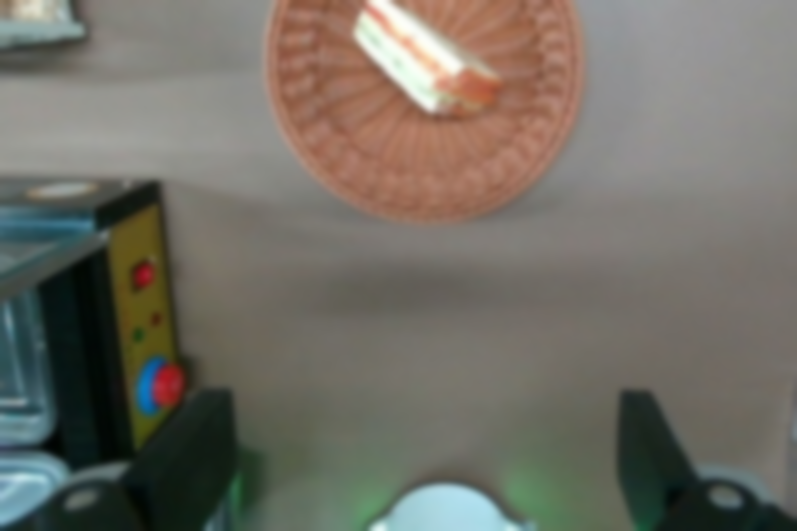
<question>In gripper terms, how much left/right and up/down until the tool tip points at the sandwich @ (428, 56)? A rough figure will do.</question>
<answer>Left: 29 millimetres and up: 100 millimetres.</answer>
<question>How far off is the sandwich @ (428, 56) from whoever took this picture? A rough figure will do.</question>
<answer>Approx. 538 millimetres.</answer>
